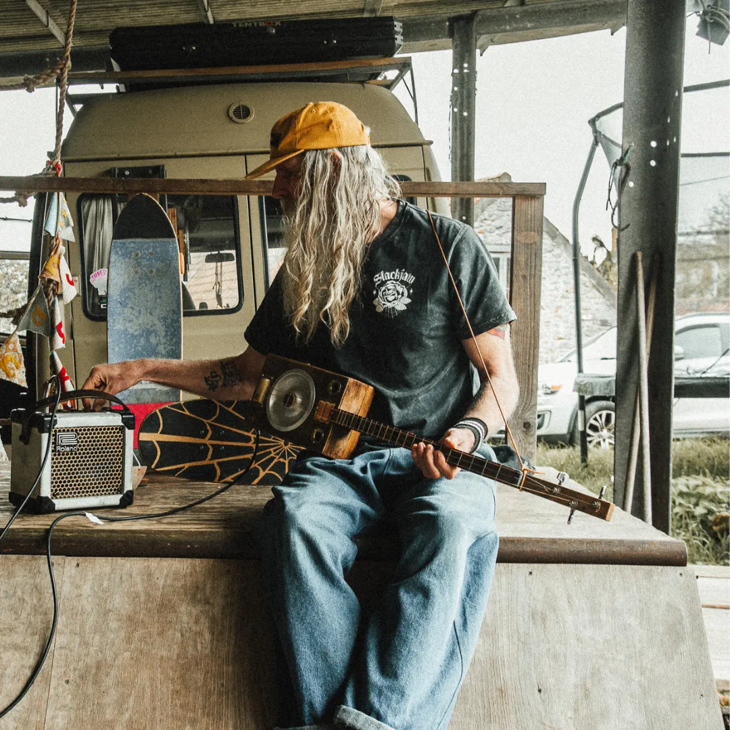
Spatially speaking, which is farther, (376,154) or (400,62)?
(400,62)

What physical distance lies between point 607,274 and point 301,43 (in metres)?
10.5

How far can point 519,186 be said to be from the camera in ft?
8.69

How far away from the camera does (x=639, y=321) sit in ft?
10.3

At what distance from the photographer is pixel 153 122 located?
4496mm

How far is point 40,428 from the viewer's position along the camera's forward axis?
1779 millimetres

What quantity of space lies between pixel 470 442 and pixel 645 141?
2.17 metres

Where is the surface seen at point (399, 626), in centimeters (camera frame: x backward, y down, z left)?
(-141, 53, -7)

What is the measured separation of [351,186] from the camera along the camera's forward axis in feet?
6.64

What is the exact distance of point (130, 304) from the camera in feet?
12.4

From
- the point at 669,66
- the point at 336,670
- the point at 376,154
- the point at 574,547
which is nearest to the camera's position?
the point at 336,670

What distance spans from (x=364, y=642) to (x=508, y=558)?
465 mm

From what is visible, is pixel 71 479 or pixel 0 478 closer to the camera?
pixel 71 479

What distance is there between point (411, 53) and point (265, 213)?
3.05 meters

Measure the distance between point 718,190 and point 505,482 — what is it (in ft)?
13.5

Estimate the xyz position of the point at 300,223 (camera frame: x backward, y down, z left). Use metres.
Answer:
(-2.07, -0.42, 0.19)

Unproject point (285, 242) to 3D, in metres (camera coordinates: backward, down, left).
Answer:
(-2.16, -0.38, 0.25)

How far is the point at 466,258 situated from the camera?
1952mm

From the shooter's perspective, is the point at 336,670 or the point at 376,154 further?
the point at 376,154

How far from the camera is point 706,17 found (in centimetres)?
385

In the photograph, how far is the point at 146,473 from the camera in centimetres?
248

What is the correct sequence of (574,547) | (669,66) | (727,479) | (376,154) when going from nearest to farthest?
(574,547)
(376,154)
(669,66)
(727,479)

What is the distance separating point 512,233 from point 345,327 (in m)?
1.03
